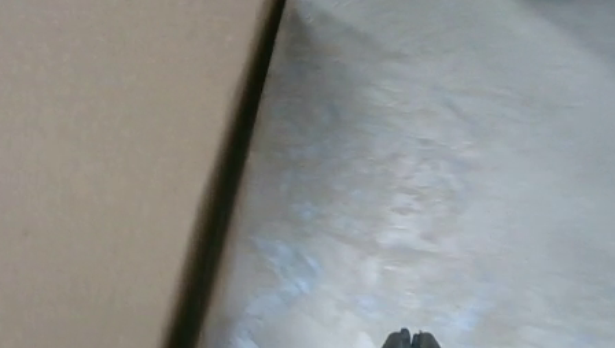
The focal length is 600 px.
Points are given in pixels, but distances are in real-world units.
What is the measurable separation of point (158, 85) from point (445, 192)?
4.82 inches

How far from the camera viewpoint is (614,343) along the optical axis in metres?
0.248

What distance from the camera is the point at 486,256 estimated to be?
248 millimetres

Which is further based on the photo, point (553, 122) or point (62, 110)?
point (553, 122)

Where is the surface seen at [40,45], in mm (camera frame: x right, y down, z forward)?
(-72, -35, 184)

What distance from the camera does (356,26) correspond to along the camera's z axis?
247 millimetres

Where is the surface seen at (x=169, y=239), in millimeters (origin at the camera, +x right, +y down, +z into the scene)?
(-40, 20, 186)

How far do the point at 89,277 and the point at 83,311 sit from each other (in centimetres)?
1.0

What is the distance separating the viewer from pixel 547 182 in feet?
0.813

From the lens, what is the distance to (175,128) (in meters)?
0.185

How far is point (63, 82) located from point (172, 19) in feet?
0.114

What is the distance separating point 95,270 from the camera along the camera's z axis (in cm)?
18.6

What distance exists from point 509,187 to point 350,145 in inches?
2.78

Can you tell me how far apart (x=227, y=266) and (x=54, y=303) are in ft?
0.244

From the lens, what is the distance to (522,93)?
24.7 cm

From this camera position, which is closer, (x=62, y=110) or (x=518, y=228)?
(x=62, y=110)

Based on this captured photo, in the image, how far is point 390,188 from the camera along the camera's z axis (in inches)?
9.75

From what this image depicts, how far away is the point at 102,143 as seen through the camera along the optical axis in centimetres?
18.5

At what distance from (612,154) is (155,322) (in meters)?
0.198

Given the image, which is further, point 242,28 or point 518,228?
point 518,228

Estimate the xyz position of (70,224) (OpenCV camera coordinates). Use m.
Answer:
(-0.067, 0.015, 0.185)
